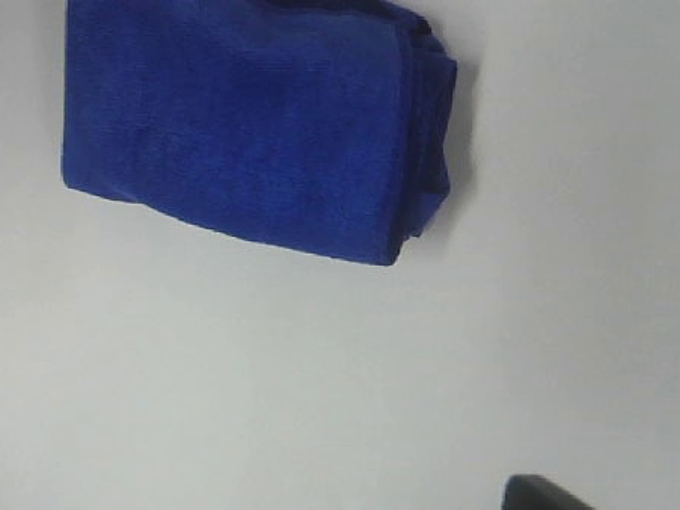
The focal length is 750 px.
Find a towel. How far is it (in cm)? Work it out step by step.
Location: (269, 121)
Edge pixels: (65, 122), (443, 134)
Size in pixels = √((443 − 65)² + (134 − 122)²) = 378 px
Actual size ≈ 15.3 cm
Depth = focal length × actual size / size in pixels = 750 × 15.3 / 378 = 30.4 cm
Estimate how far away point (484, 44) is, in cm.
30.3
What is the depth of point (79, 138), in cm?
31.4
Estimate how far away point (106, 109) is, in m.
0.301
